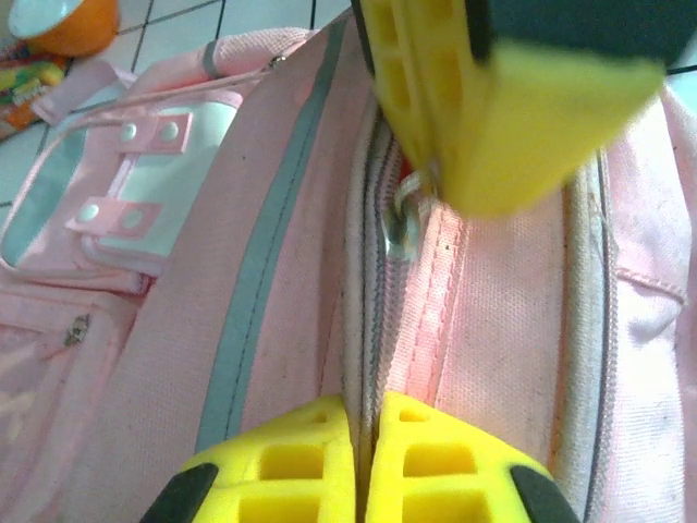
If I'm looking through this camera, how far away is the slider near (x=403, y=223) (cm)? No need to be exact.
Answer:
The slider near (x=403, y=223) sits about 10 centimetres away.
Depth estimate for pixel (x=28, y=491), please. (in cm) No need to be exact.
Answer:
That's 18 centimetres.
From where this photo was taken, how far away is pixel (x=391, y=28) (cm)? No need to be exact.
Answer:
Depth: 9 centimetres.
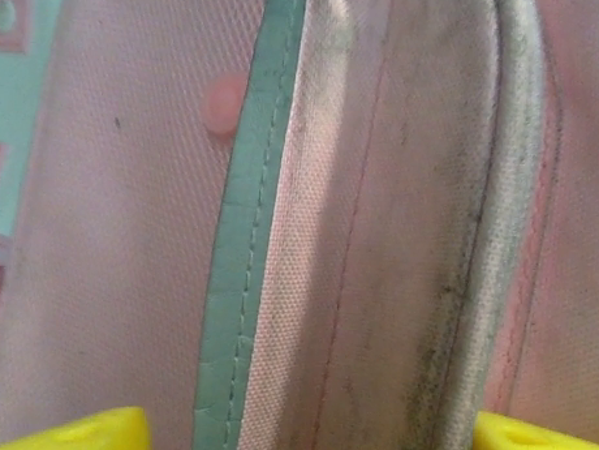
If I'm looking through this camera, how far away is the bag near (x=141, y=195) (cm)? No need to be exact.
Answer:
The bag near (x=141, y=195) sits about 14 centimetres away.
Depth estimate for pixel (x=362, y=338), please. (in cm) No need to be exact.
Answer:
That's 10 centimetres.
From where this photo was taken, how far away is pixel (x=307, y=330) (cm)? No need to be exact.
Answer:
Depth: 11 centimetres.
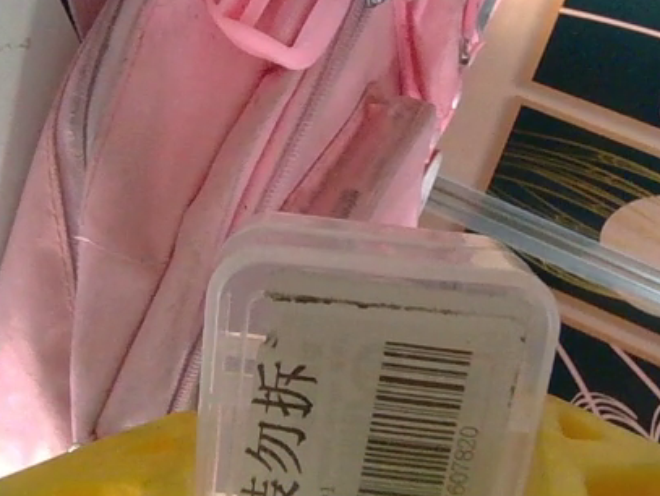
If I'm looking through this camera, how far away is pixel (x=175, y=219) (cm)? No need to be exact.
Answer:
Pixel (x=175, y=219) sits about 18 centimetres away.
Depth estimate for pixel (x=156, y=406), please. (in cm) No need to be exact.
Answer:
That's 19 centimetres.
From where this photo was taken, how far away is pixel (x=459, y=281) (cm)? No need to be exact.
Answer:
Depth: 6 centimetres.
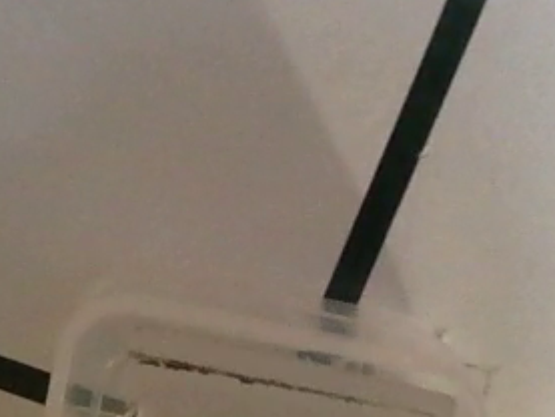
If I'm looking through this camera, how far away is pixel (x=275, y=53) (cm)? No need to be exact.
Answer:
Pixel (x=275, y=53) sits about 8 centimetres away.
Depth estimate for pixel (x=463, y=15), please. (in cm) No need to be exact.
Answer:
That's 8 centimetres.
From where this photo was taken, how far away is pixel (x=269, y=49) (cm)? No need to be exact.
Answer:
Depth: 8 centimetres.
